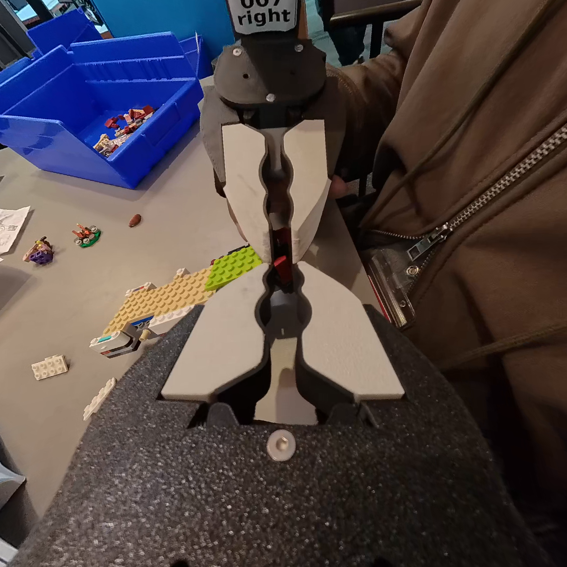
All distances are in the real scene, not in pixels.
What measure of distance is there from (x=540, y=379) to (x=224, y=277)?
18.3 centimetres

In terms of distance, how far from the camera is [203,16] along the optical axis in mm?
614

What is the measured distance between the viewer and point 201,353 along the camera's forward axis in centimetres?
7.4

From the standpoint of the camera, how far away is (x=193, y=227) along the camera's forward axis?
28.7cm

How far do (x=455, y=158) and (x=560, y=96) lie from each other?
1.88 inches

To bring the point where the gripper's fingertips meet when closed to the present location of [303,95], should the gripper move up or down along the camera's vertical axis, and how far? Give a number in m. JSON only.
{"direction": "up", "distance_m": 0.107}

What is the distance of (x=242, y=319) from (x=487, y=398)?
17.7 centimetres

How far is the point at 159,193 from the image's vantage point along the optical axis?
1.098ft

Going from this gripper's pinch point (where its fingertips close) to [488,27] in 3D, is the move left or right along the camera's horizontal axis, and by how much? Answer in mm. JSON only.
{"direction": "right", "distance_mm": 120}

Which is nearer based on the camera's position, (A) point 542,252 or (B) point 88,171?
(A) point 542,252

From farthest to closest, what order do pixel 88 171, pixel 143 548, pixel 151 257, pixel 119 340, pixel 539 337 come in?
pixel 88 171, pixel 151 257, pixel 119 340, pixel 539 337, pixel 143 548

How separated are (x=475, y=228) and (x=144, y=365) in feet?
0.615

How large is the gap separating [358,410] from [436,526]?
0.97 inches

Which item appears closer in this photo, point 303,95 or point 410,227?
point 303,95

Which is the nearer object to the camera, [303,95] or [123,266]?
[303,95]

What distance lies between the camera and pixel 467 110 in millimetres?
144

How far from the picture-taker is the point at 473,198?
0.148m

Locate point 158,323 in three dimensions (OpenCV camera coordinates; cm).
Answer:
(-8.5, 2.8, 16.3)

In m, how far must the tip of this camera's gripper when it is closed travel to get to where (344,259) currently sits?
0.101

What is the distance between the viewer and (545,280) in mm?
123

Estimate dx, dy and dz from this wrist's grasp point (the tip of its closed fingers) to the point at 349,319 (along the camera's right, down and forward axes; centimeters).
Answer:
(2.5, 2.3, -5.6)

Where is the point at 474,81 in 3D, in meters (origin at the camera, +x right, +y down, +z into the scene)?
(0.116, -0.123, 0.144)

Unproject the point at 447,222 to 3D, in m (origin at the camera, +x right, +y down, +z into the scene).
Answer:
(0.113, -0.042, 0.163)

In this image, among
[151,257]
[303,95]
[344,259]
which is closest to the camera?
[303,95]

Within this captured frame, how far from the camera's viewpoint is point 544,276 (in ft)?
0.404

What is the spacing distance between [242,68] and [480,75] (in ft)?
0.473

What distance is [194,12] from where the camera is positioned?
23.92 inches
